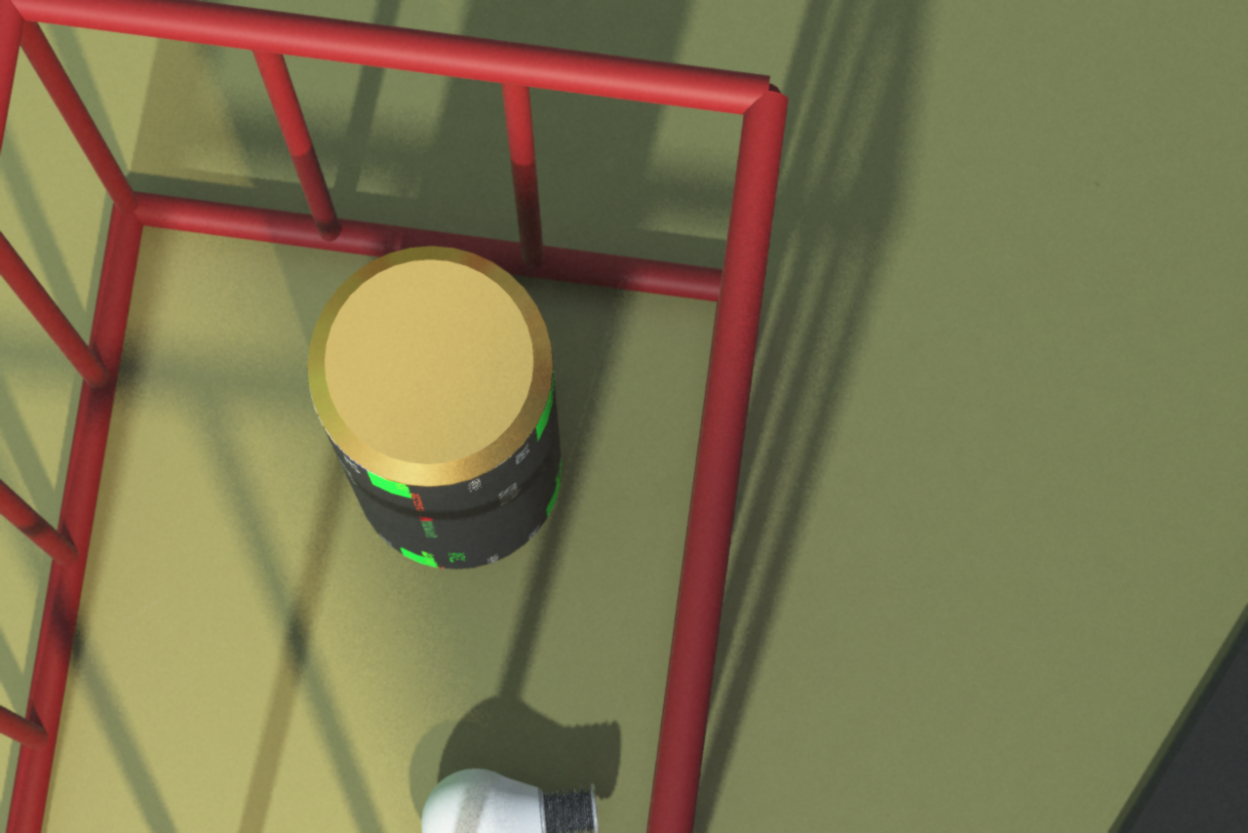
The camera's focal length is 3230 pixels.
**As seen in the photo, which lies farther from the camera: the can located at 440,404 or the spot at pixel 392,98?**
the spot at pixel 392,98

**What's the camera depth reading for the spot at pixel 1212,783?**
0.802 m

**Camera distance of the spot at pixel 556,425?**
0.752 m

